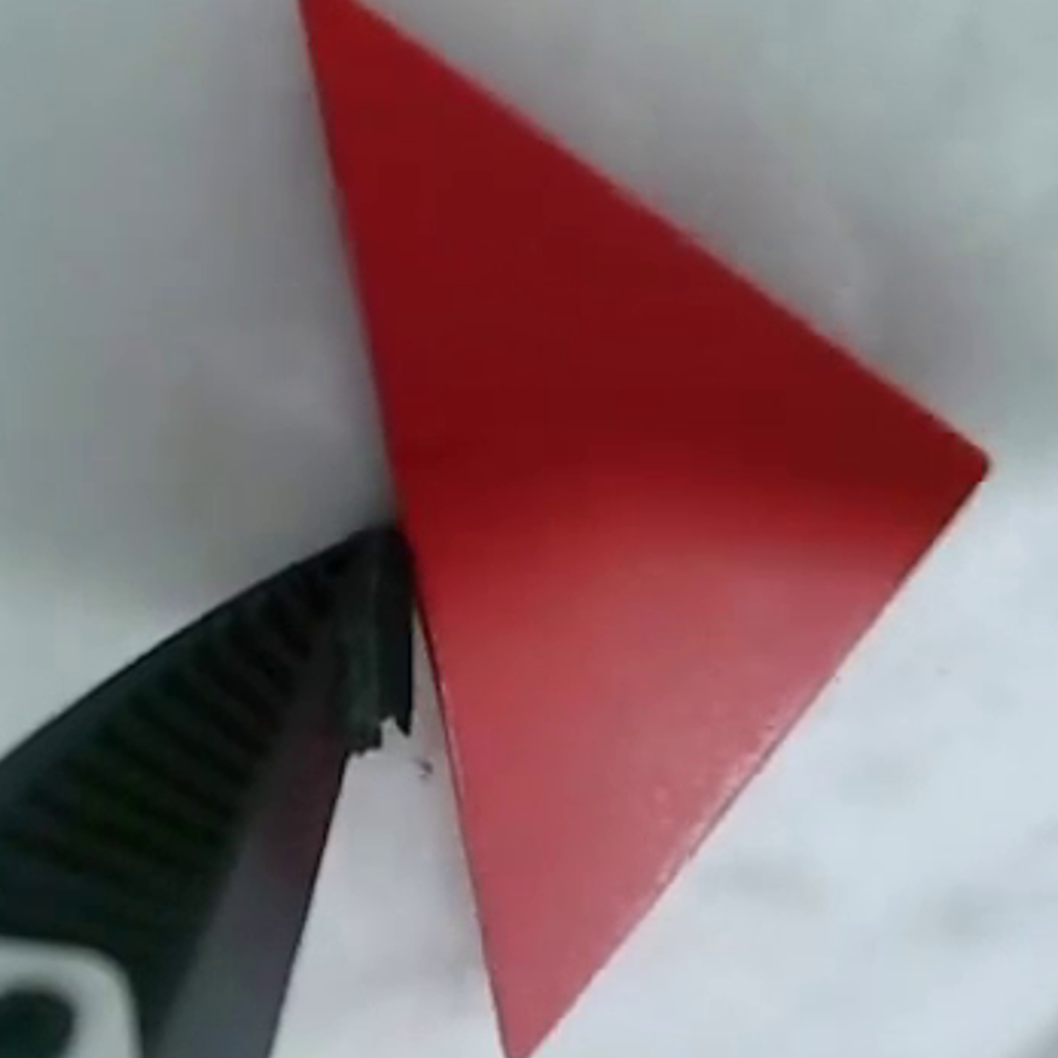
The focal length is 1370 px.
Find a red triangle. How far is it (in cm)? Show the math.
Pixel: (599, 519)
Edge pixels: (401, 515), (928, 411)
Span in pixels = sqrt((928 - 401)**2 + (515 - 411)**2) = 537 px
Physical span ~ 4.4 cm
Distance = focal length * physical span / span in pixels = 1370 * 4.4 / 537 = 11.2 cm
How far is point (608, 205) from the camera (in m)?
0.11
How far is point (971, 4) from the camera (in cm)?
10.8
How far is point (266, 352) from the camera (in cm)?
11.2
